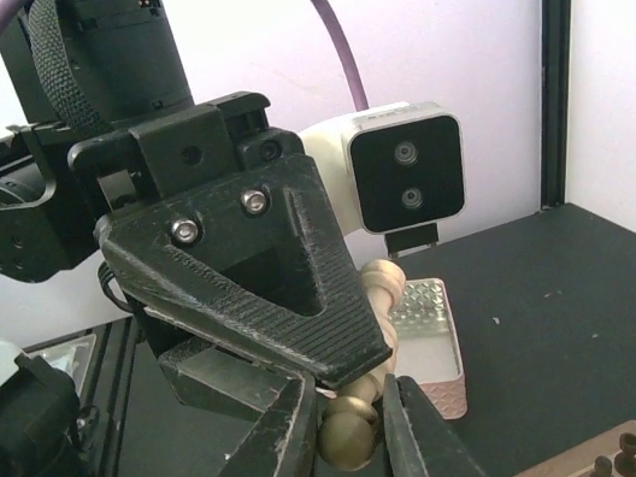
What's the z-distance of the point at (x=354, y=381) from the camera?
98 mm
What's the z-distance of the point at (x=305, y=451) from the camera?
74 mm
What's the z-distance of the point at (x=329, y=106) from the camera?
686 mm
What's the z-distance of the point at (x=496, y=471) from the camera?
386 mm
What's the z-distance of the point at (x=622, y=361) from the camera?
456 mm
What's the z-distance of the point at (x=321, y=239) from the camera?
126 mm
